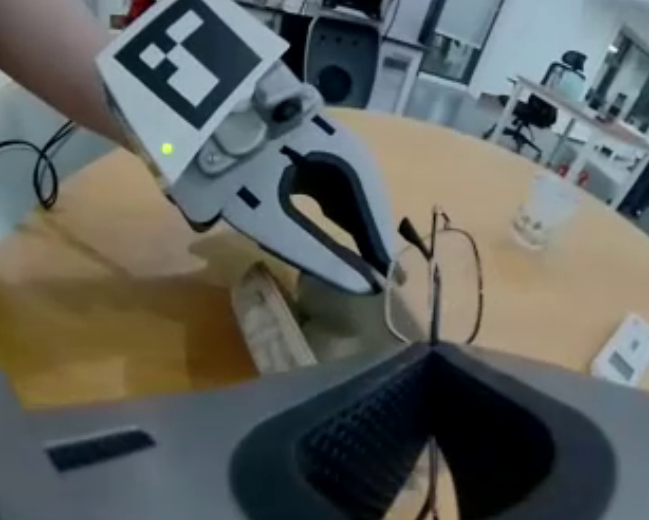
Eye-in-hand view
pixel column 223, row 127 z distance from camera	160 mm
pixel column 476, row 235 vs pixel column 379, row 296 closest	Pixel column 379, row 296
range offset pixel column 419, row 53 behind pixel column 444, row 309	1189 mm
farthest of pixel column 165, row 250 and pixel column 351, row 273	Pixel column 165, row 250
